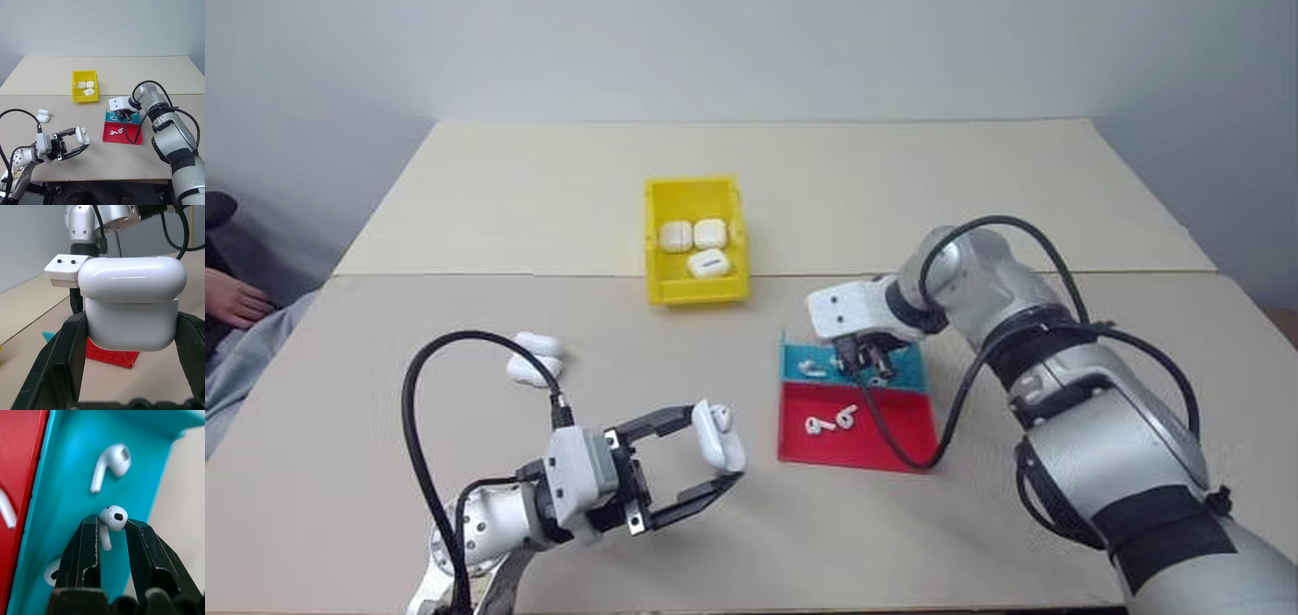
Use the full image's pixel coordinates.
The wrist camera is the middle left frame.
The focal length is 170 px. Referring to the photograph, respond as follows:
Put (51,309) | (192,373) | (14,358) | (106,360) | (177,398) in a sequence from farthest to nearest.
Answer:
(51,309), (14,358), (106,360), (177,398), (192,373)

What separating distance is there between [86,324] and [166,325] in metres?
0.043

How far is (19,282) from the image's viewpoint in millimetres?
791

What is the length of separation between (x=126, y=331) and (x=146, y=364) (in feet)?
0.410

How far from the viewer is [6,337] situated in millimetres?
357

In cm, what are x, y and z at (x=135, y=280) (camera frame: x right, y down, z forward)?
(1.4, -1.2, 7.2)

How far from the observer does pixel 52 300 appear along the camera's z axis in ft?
1.647

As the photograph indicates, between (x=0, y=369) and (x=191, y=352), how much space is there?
0.279 m

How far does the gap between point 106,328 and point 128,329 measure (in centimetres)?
1.1

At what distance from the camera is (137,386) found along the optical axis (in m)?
0.170

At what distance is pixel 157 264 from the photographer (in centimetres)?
7.2

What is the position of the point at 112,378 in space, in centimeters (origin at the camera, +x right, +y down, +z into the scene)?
(1.2, 8.0, 18.9)

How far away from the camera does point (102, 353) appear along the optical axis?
0.688ft

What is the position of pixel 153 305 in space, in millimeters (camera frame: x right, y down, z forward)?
(25, -1, 82)

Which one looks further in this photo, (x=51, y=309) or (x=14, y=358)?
(x=51, y=309)

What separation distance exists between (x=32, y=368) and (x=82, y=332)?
31 millimetres

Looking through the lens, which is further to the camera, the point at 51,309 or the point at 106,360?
the point at 51,309

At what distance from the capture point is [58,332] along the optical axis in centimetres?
7.6

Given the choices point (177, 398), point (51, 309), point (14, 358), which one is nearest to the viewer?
point (177, 398)

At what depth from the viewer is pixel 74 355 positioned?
0.220 feet

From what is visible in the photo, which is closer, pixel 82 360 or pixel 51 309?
pixel 82 360

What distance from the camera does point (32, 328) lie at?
1.215 ft

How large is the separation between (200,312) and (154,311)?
0.224m
